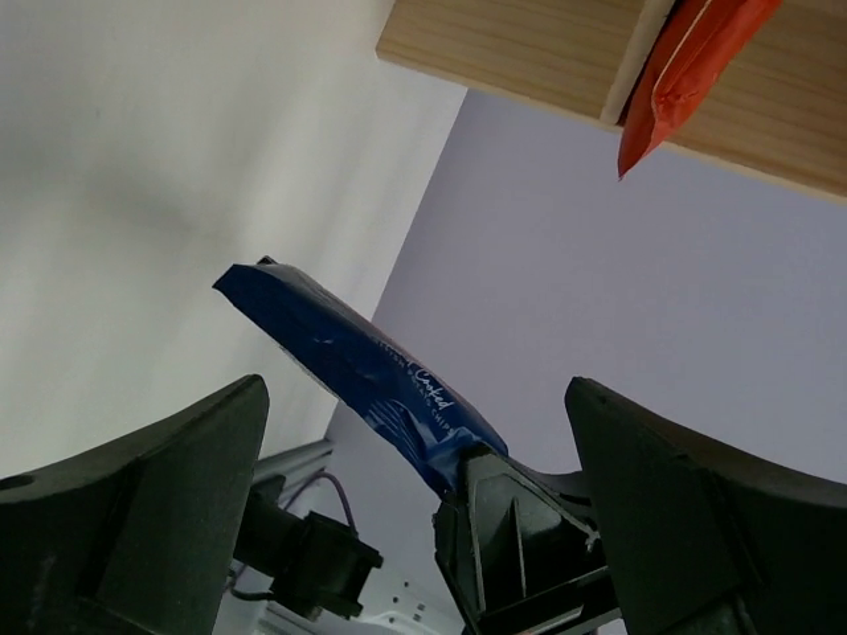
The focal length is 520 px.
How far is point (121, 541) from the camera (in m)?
0.076
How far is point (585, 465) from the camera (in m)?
0.134
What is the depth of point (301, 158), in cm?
39.4
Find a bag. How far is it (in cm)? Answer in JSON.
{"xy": [392, 390], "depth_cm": 17.8}
